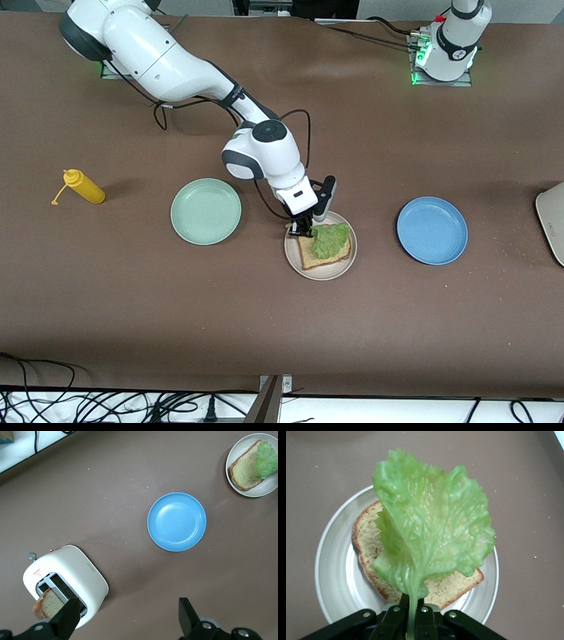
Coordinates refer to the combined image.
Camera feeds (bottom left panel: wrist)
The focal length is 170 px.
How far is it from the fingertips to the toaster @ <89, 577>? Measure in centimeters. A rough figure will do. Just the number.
39
